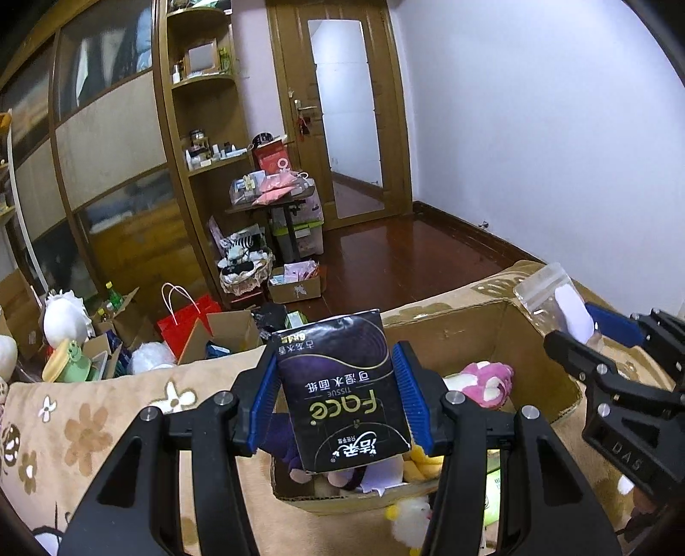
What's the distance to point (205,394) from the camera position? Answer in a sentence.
It's about 31.8 centimetres away.

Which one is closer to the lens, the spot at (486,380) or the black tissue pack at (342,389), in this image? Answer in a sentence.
The nearer one is the black tissue pack.

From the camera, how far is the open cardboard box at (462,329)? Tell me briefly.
About 25.2 centimetres.

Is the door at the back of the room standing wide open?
No, the door at the back is shut.

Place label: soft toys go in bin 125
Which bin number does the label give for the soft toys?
The label gives bin 125 for the soft toys.

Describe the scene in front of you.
You are in a cluttered room, with a dark packet held between blue-padded gripper jaws above a cardboard box of soft toys. The box sits on a tan, patterned blanket, and another gripper on the right holds a clear bag with something pale in it. Behind them are wooden shelves, more boxes and bags, a shiny reddish-brown floor and a wooden door.

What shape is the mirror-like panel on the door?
A tall, narrow rectangle

